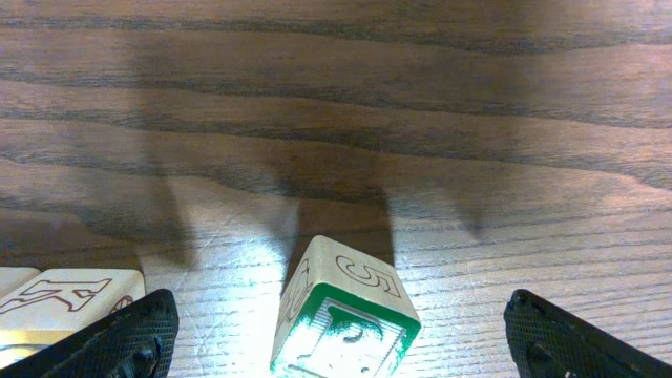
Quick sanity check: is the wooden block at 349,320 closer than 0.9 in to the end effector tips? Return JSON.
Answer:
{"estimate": true}
